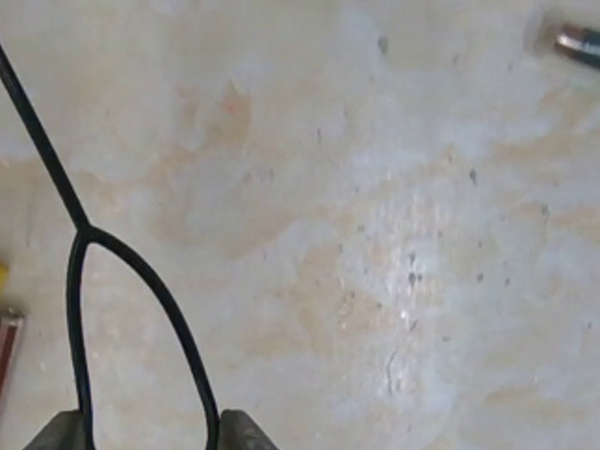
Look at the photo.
What's the as-the-crow-flies distance from pixel [164, 441] to pixel [560, 196] (inches)? A rough figure will do. Answer in a sentence.
Pixel [164, 441] and pixel [560, 196] are 7 in apart.
how far is it pixel [470, 162] to pixel [25, 430]
Give it in inches. A rough figure will do. Answer in a sentence.
Pixel [470, 162] and pixel [25, 430] are 8 in apart.
Camera-to-pixel [522, 185] range (inches)? A rough figure will do. Answer in a sentence.
Looking through the camera, pixel [522, 185] is about 12 in away.
Please tell me the depth of pixel [560, 196] as seen from the camera. Give it in inches. A rough figure will do. Answer in a sentence.
The camera is separated from pixel [560, 196] by 12 in.
Compute the depth of pixel [450, 34] in camera coordinates. Give it in inches. A rough figure will do. Answer in a sentence.
In camera coordinates, pixel [450, 34] has a depth of 12 in.
How far off is pixel [164, 441] from whoever took this picture (inches)? A rough figure will do. Answer in a sentence.
The estimated depth of pixel [164, 441] from the camera is 12 in.
Looking at this photo, what's the depth of pixel [25, 430] (inches)? A rough figure will do. Answer in a sentence.
The camera is separated from pixel [25, 430] by 12 in.
